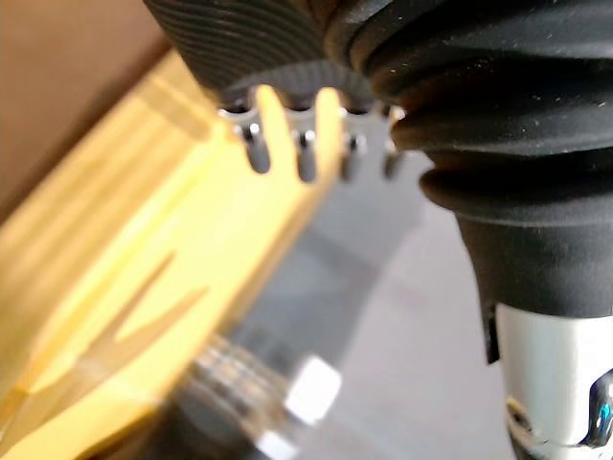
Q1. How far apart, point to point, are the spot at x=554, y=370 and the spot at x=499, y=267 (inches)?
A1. 1 in

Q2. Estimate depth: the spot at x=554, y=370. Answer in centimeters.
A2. 6 cm

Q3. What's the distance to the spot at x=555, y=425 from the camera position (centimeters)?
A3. 6 cm

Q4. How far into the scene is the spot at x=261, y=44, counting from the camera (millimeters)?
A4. 86 mm

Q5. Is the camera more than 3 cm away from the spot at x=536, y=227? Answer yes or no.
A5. Yes

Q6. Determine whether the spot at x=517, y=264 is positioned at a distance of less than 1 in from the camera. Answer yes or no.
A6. No

